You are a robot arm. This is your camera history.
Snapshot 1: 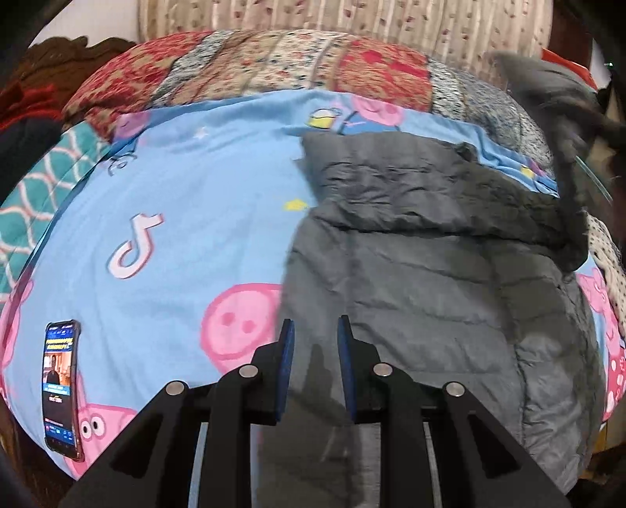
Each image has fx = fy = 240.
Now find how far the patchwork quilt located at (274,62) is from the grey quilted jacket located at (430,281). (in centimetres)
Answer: Around 58.1 cm
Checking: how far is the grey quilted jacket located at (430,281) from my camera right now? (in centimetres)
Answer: Around 20.9 cm
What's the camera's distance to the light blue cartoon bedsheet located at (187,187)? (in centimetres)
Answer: Around 30.7 cm
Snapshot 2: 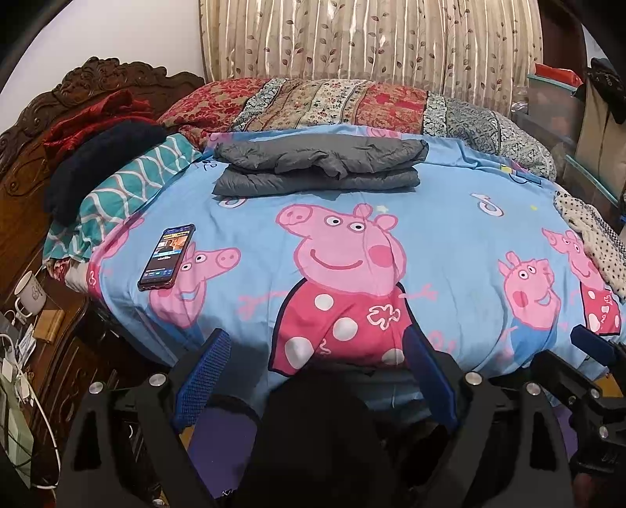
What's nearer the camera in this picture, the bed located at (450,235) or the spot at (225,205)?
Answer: The bed located at (450,235)
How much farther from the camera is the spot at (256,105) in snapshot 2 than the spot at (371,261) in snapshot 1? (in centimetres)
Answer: 55.1 cm
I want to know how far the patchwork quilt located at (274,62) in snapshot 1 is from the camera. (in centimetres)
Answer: Around 41.7 cm
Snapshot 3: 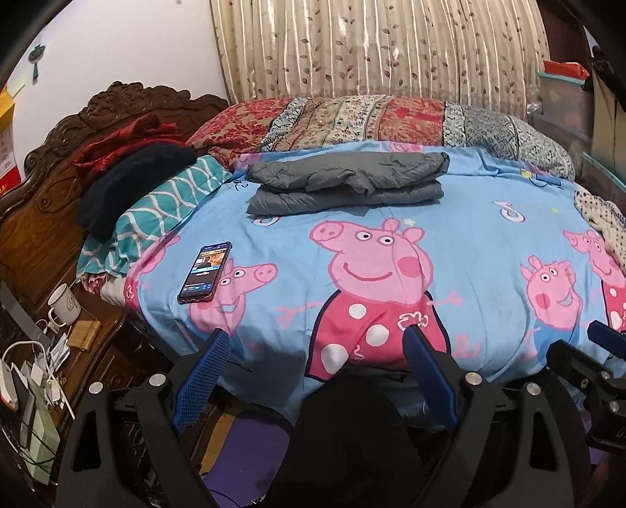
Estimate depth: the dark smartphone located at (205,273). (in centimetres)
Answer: Around 42.7 cm
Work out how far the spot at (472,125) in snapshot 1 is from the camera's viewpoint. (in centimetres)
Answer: Around 41.3 cm
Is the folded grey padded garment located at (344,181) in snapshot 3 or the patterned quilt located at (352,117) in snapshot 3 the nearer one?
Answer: The folded grey padded garment
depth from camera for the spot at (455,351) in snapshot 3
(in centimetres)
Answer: Around 24.3 cm
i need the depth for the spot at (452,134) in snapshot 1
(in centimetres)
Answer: Around 42.6 cm
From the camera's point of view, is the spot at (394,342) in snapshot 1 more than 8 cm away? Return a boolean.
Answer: True
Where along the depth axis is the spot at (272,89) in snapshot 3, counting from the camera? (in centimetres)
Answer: Around 126.0 cm
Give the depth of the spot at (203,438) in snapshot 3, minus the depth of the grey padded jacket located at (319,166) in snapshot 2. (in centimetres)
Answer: 17.2 cm
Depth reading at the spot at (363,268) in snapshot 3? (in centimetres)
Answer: Around 37.2 cm
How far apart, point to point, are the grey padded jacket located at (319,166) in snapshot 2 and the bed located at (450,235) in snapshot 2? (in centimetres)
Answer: Around 27.5 cm
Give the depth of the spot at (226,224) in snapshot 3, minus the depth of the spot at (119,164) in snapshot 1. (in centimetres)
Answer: 22.2 cm
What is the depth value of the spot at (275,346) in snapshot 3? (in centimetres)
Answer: Around 31.1 cm
